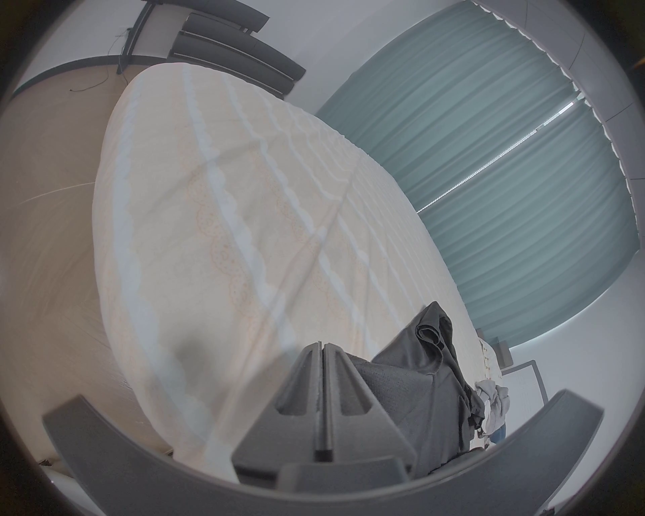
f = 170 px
nearer to lens (pixel (x=183, y=331) / pixel (x=446, y=183)) - pixel (x=183, y=331)
Euclidean pixel (x=239, y=203)–pixel (x=235, y=316) - 3.4 inches
distant one of pixel (x=449, y=197), pixel (x=239, y=203) - pixel (x=449, y=197)
pixel (x=473, y=344) depth from viewpoint - 28.3 inches
pixel (x=235, y=316) distance from lens - 3.6 inches
